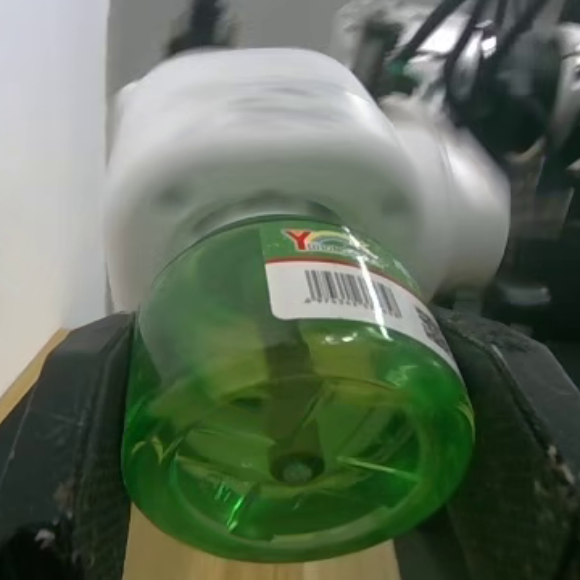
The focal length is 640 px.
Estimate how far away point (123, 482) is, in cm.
7.6
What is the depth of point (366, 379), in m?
0.07
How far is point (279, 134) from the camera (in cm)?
10.2
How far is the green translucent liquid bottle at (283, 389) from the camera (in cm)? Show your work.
Actual size ≈ 4.0 cm
Edge pixels: (131, 376), (470, 406)
Apparent size = √((470 − 131)² + (406 − 376)²) = 340 px
Distance = focal length × actual size / apparent size = 640 × 4.0 / 340 = 7.5 cm
